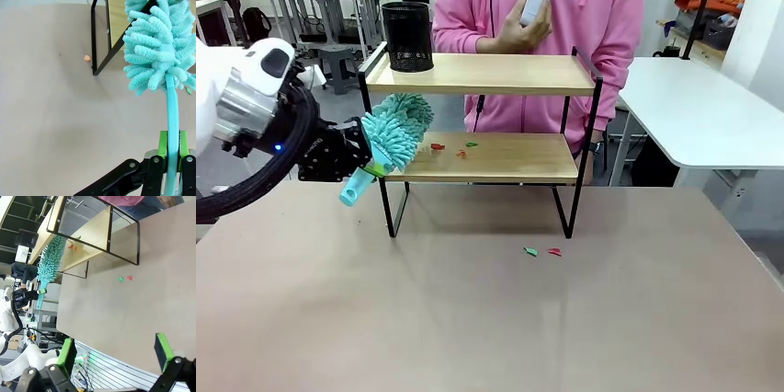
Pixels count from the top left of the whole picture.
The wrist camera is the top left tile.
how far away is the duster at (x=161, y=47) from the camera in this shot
124 millimetres.
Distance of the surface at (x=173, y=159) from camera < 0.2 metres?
Yes.
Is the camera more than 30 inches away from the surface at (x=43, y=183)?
No.
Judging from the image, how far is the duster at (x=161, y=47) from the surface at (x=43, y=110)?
301 millimetres.
